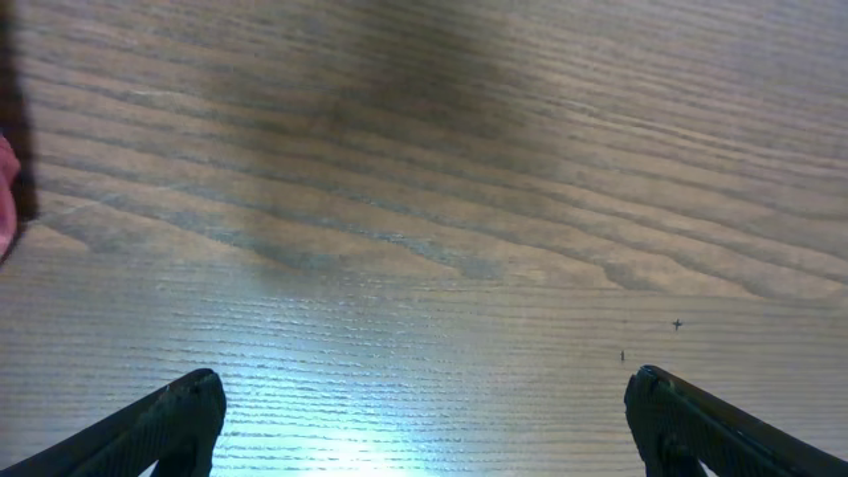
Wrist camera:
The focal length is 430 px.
Query: What is the lateral distance, with direction, from the gripper tips to the garment at 9,166?
Result: 6.2 in left
Query: If the end effector travels 7 in straight along where it's pointed, does it stop short of the garment at 9,166? Return a boolean.
Result: false
